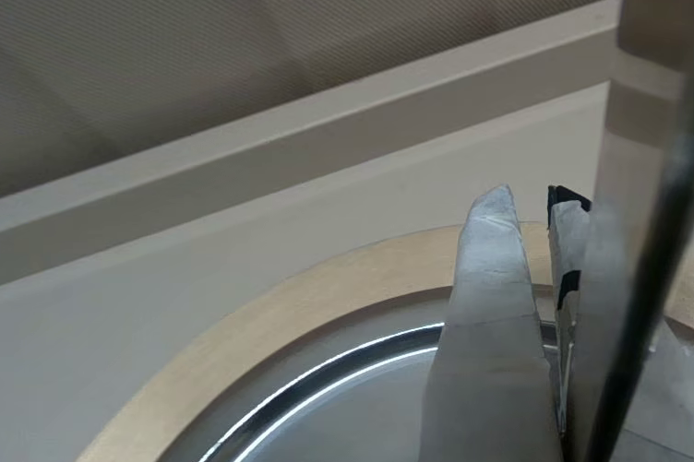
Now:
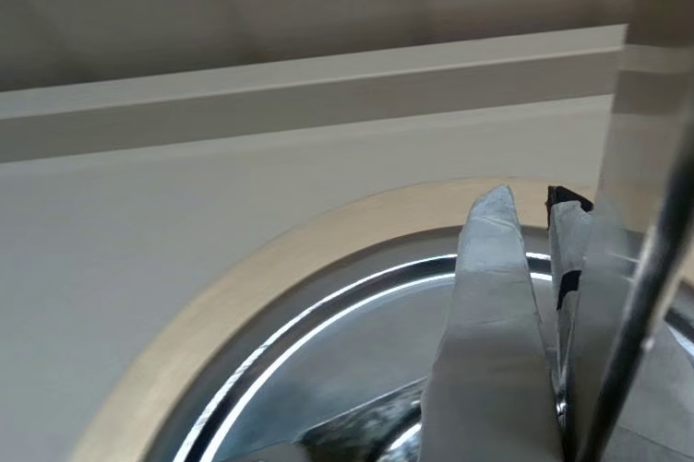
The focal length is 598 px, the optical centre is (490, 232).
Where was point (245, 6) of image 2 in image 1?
[79, 99]
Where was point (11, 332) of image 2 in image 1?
out of view
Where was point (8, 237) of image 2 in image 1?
out of view
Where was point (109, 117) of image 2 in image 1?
out of view
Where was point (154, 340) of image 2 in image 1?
out of view
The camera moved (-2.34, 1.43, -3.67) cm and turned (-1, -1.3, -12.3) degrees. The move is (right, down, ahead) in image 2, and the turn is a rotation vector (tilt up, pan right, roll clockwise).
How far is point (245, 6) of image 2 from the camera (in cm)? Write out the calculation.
Same point in image 1: (79, 99)
Lens distortion: small
Corrected for the turn = (79, 99) rotated by (1, 1.3, 12.3) degrees = (135, 8)
Shift in x = 135 - 245 = -110 px
Pixels from centre = 135 - 490 = -355 px
Depth = (focal length * move right - pixels from centre * move ahead) / shift = (598 * (-2.34) - (-355) * (-3.67)) / (-110) = (-1399.32 - 1302.85) / (-110) = -2702.17 / (-110) = 24.6 cm
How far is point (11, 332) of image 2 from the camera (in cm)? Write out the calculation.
Same point in image 1: out of view, so can't triangulate
Depth ≈ 22.5 cm
